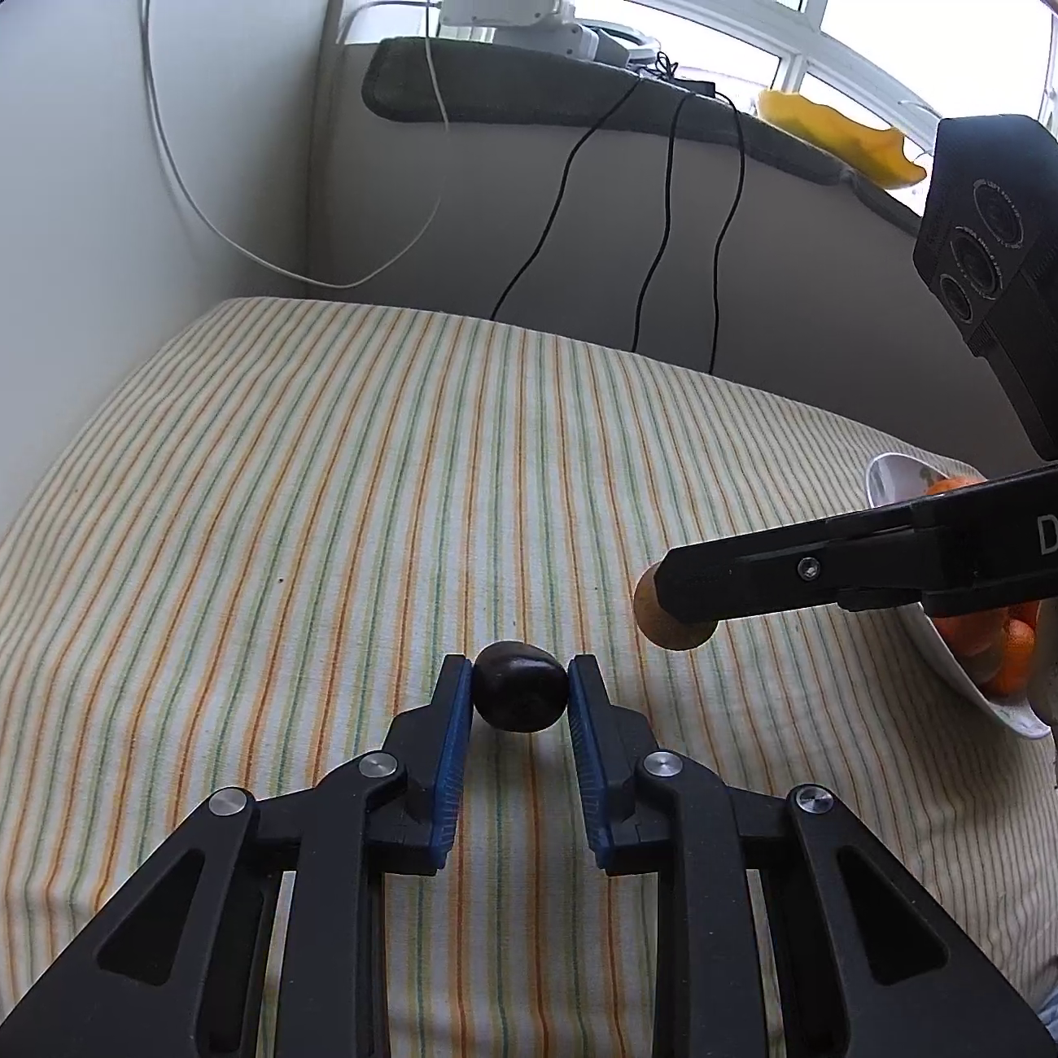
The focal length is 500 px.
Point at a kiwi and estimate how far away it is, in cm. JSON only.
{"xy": [664, 622], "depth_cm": 12.6}
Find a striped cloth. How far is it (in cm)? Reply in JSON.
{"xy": [334, 503], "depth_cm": 17.0}
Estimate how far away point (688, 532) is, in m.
0.196
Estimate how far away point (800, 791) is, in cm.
6.8
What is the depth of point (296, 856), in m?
0.063
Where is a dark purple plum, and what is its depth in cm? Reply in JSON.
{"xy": [518, 687], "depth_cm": 11.9}
